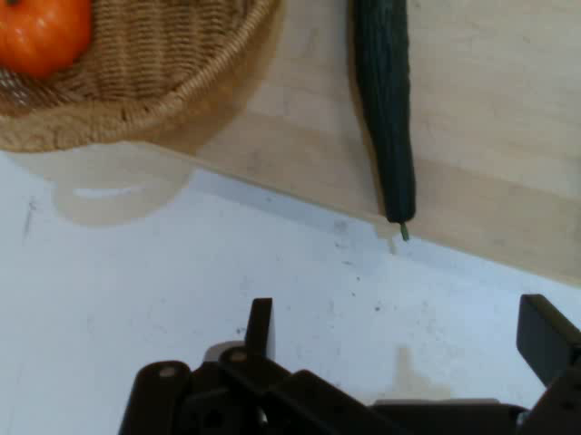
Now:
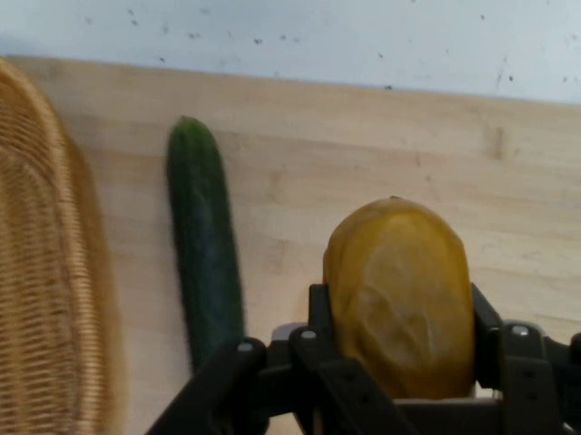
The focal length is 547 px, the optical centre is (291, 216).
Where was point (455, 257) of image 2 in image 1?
out of view
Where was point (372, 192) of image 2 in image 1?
out of view
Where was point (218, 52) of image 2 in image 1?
out of view
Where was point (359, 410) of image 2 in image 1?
on the gripper
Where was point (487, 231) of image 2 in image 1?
out of view
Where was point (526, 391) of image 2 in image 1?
on the gripper
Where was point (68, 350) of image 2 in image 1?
out of view
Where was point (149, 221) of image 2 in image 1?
out of view
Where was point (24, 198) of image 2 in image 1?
out of view
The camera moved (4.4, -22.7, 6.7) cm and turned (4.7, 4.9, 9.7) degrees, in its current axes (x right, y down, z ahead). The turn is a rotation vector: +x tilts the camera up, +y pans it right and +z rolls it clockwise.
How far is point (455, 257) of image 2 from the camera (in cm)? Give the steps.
Same point in image 1: out of view, so can't triangulate
Depth ≈ 15.8 cm
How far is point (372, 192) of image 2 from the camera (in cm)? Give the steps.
Same point in image 1: out of view, so can't triangulate
Depth ≈ 36.1 cm
